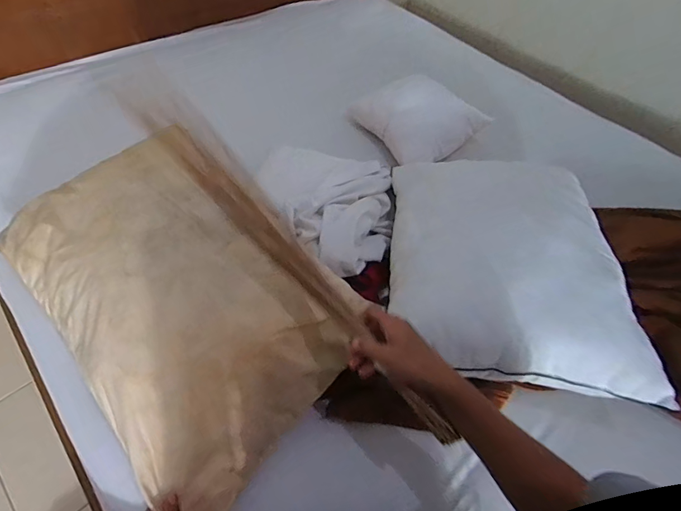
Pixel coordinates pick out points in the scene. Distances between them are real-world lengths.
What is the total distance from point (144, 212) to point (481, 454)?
564mm

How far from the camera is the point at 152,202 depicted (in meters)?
0.64

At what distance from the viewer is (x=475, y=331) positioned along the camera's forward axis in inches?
22.53

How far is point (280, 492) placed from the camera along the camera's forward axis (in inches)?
23.71

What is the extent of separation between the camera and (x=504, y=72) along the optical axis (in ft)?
4.98

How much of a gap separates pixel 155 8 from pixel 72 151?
0.65 metres

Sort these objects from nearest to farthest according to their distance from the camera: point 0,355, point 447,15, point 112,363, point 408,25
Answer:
point 112,363
point 0,355
point 408,25
point 447,15

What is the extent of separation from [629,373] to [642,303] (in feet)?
0.99

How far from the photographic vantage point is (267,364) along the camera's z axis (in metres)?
0.56

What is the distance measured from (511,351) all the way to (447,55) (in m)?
1.31

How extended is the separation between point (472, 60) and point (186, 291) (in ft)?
4.66

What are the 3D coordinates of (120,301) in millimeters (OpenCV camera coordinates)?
(-306, 64, 555)

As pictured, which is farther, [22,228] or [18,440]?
[18,440]

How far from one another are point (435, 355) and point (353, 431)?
0.870ft

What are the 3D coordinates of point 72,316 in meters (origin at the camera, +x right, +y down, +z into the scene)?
(-0.399, 0.090, 0.592)

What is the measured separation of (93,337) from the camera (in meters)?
0.55

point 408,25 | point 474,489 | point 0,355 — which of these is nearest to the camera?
point 474,489

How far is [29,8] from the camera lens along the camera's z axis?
39.89 inches

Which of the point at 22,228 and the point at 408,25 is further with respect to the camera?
the point at 408,25

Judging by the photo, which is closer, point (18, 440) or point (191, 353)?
point (191, 353)

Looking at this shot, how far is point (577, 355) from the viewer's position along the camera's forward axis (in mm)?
577

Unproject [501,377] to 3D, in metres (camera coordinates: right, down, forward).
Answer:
(0.229, 0.173, 0.592)

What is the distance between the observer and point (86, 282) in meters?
0.59
